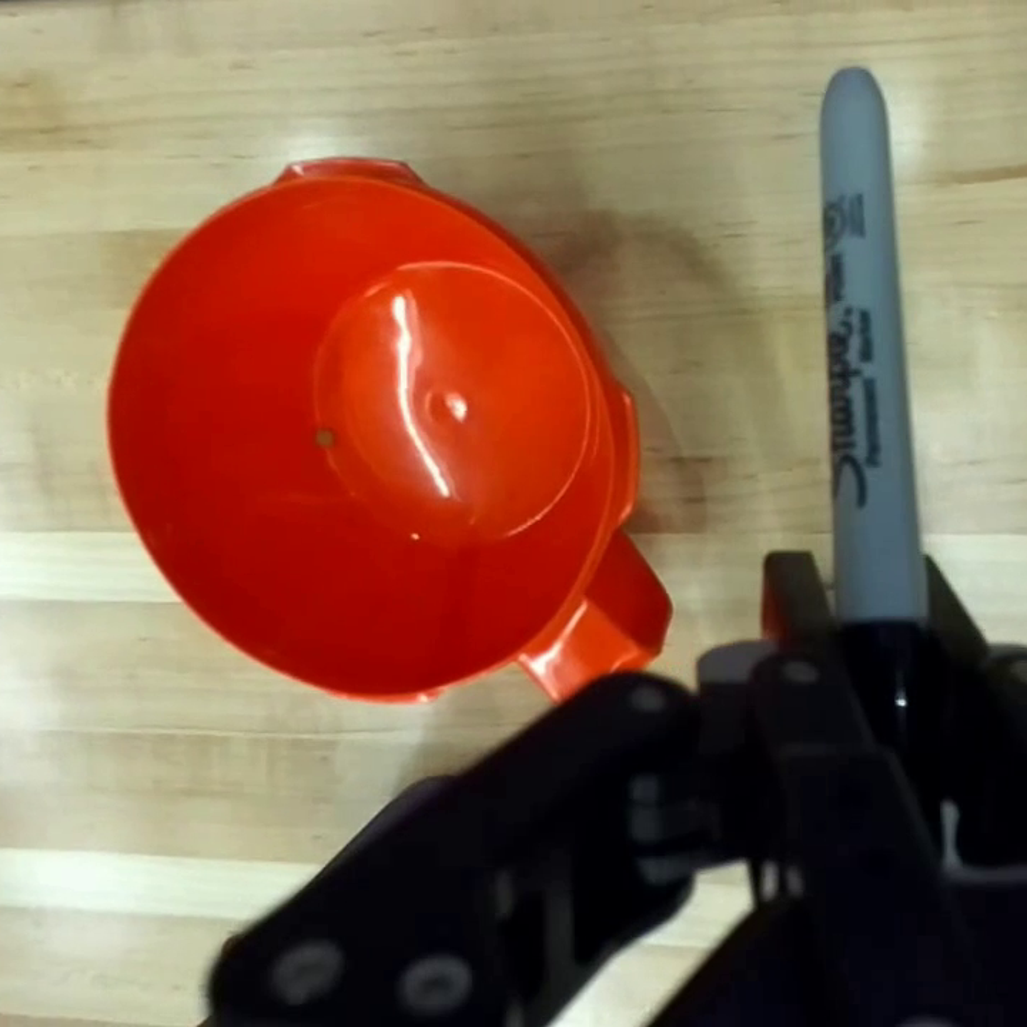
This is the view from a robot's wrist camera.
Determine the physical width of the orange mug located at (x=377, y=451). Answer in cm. Best guess: 13.9 centimeters.
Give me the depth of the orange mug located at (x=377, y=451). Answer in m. Maybe 0.353 meters.
